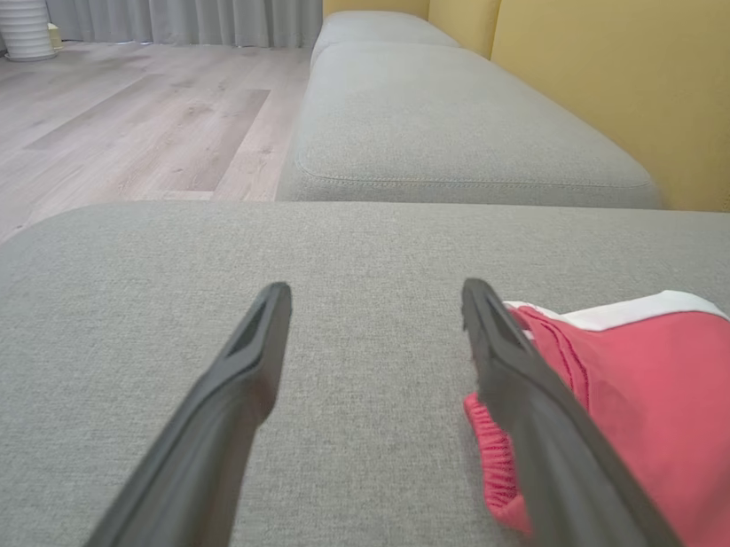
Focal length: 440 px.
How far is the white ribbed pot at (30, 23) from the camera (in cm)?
256.8
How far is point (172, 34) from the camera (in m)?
3.334
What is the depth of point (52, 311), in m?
0.278
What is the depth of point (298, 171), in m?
0.606
